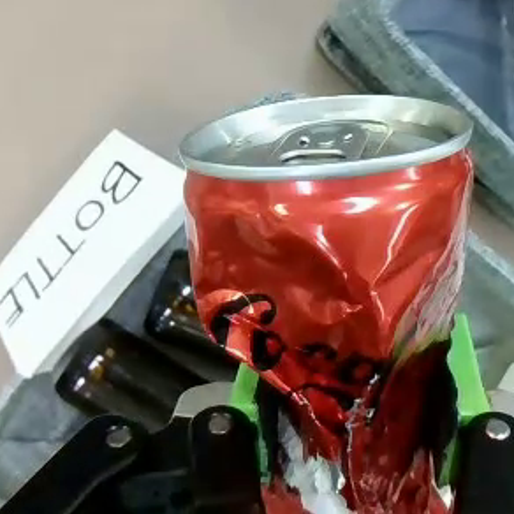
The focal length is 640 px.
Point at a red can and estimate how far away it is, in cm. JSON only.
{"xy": [328, 203], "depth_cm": 9.8}
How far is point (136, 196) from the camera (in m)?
0.325
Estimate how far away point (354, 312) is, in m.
0.103
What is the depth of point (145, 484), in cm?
10.1
